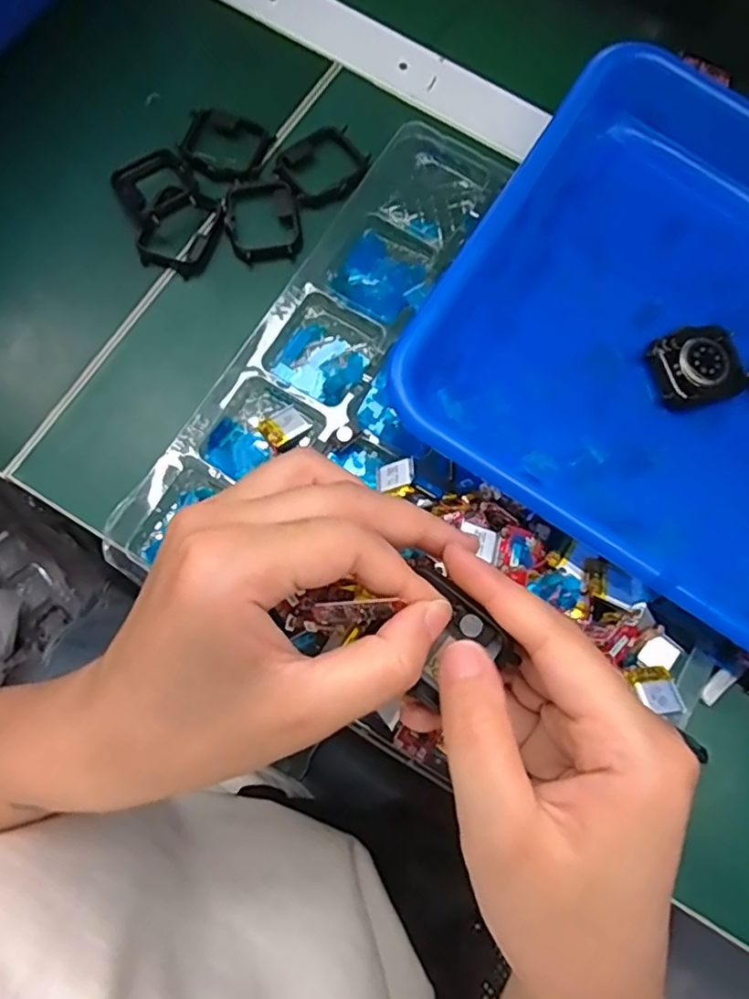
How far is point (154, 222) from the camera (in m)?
0.310
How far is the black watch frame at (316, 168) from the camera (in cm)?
33.0
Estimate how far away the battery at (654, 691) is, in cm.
26.9
